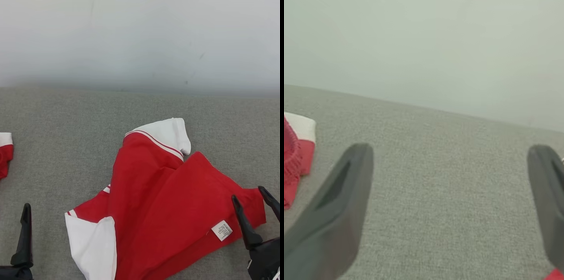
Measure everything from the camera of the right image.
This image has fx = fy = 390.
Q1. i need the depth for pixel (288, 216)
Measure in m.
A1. Approximately 0.274 metres.

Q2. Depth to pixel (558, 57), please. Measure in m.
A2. Approximately 0.610 metres.

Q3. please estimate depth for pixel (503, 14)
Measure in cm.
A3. Approximately 58.6 centimetres.

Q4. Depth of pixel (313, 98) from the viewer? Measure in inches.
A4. Approximately 18.2 inches.

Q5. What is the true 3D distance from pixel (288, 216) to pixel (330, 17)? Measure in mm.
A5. Approximately 414 millimetres.

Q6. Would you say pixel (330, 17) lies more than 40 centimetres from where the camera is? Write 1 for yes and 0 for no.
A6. 1

